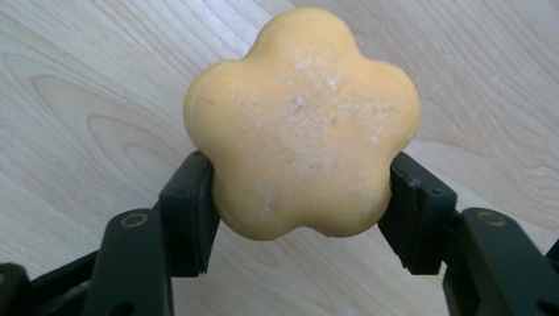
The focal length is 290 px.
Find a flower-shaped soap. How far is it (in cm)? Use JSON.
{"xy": [301, 111], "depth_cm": 6.7}
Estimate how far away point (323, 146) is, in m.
0.070
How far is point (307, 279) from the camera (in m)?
0.170
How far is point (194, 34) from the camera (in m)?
0.141
